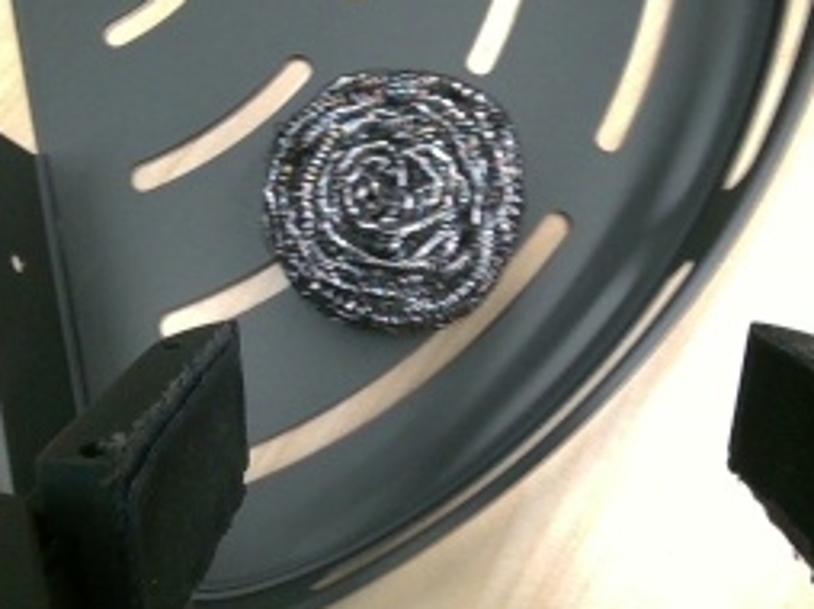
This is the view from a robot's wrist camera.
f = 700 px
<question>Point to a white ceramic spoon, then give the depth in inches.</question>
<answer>I can't answer that: there isn't a white ceramic spoon in the photo.</answer>
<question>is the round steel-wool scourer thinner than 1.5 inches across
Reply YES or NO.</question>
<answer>NO.</answer>
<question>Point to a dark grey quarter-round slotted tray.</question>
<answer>(645, 33)</answer>
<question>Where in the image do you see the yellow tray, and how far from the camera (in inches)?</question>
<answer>I don't see a yellow tray.</answer>
